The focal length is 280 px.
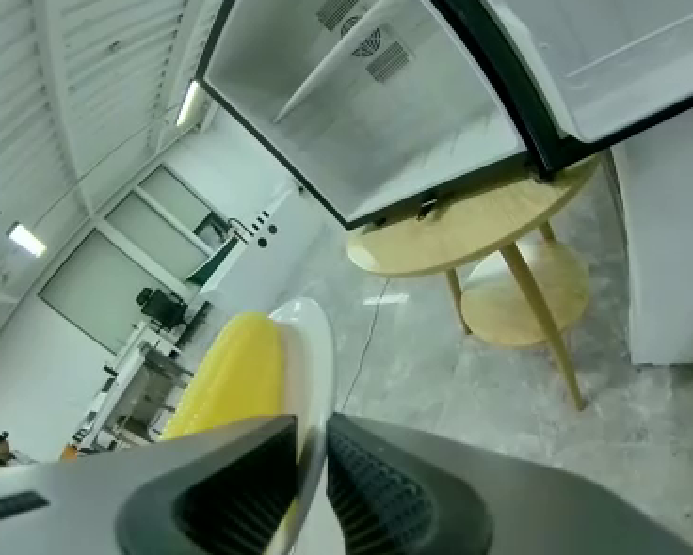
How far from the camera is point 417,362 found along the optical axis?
1.19 meters

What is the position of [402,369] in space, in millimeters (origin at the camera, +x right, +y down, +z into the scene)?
(249, 406, 1221)

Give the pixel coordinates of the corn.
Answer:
[219,371]

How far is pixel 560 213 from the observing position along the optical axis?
3.642 feet

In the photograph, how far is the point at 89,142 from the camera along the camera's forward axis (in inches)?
99.01

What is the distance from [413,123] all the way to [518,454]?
3.069ft

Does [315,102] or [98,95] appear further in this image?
[98,95]

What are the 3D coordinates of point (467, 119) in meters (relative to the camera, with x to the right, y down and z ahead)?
(0.241, -0.307, 0.502)

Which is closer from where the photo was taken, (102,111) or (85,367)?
(102,111)

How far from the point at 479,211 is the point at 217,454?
44.0 cm

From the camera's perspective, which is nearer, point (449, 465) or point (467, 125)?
point (449, 465)

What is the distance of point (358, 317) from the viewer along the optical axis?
1.69m

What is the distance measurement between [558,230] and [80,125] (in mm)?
4212

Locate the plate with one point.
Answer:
(311, 364)

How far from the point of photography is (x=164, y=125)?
3.85 m

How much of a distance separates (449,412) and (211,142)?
220.26 inches

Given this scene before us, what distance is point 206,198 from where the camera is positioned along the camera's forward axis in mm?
4707

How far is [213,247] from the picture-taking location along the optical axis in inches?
195.46

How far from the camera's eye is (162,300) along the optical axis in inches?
174.06
